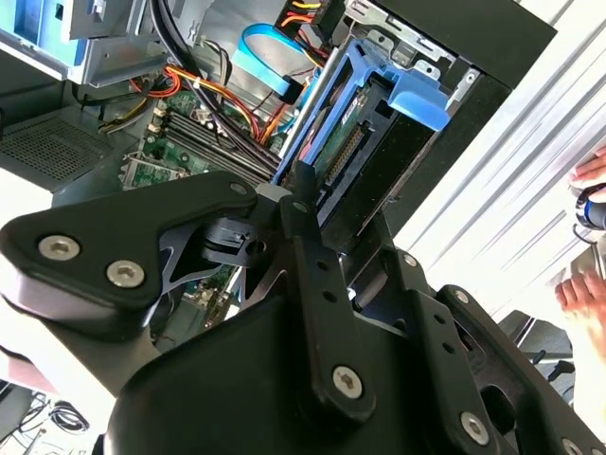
more remote of the surface at <302, 337> and the surface at <544, 17>:
The surface at <544, 17>
distance camera to the surface at <227, 180>:
11 cm
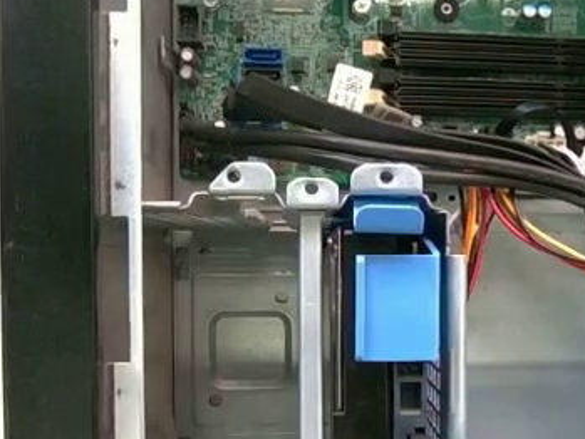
more remote of the surface at <37, 248> and the surface at <242, 2>:
The surface at <242, 2>
distance camera to the surface at <354, 399>:
16 cm
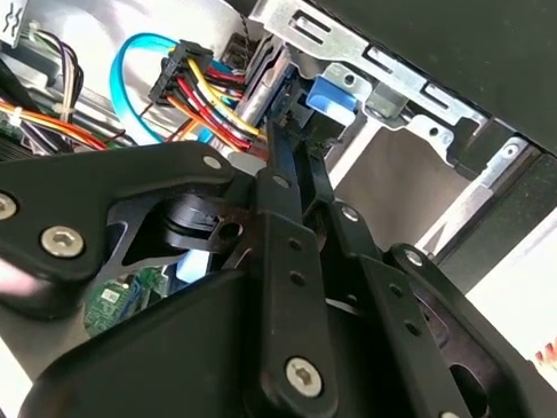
more remote of the surface at <260, 313> and the surface at <328, 197>:
The surface at <328, 197>
distance camera to the surface at <261, 328>:
7 cm
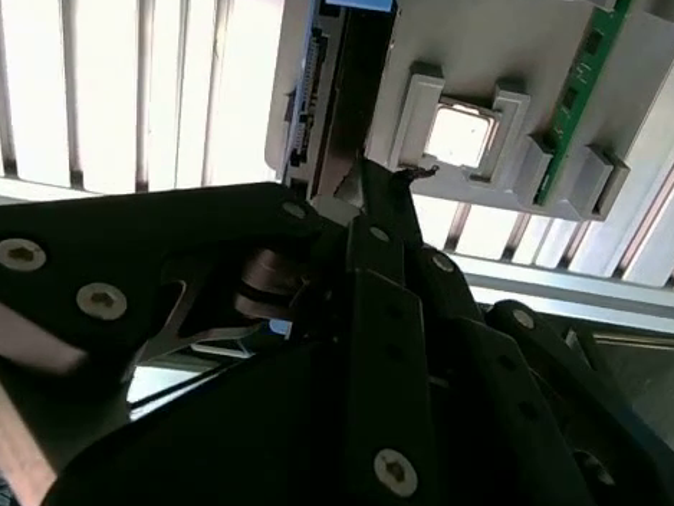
more remote of the surface at <568, 46> and the surface at <171, 429>:
The surface at <568, 46>
distance camera to the surface at <331, 131>:
17 cm
